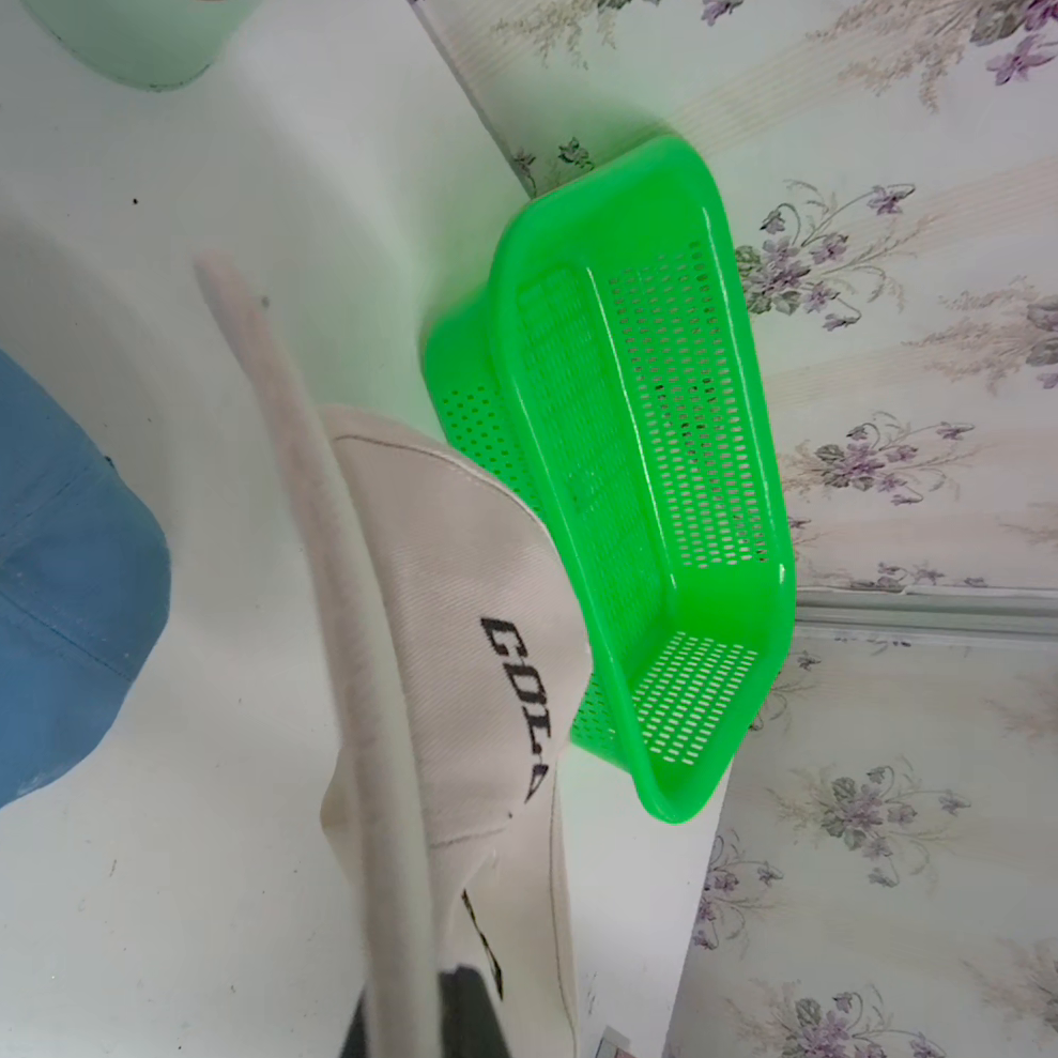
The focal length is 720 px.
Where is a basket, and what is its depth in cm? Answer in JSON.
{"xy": [589, 369], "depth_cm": 54.9}
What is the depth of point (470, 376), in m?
0.398
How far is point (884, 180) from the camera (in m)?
0.452
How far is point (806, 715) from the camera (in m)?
0.826
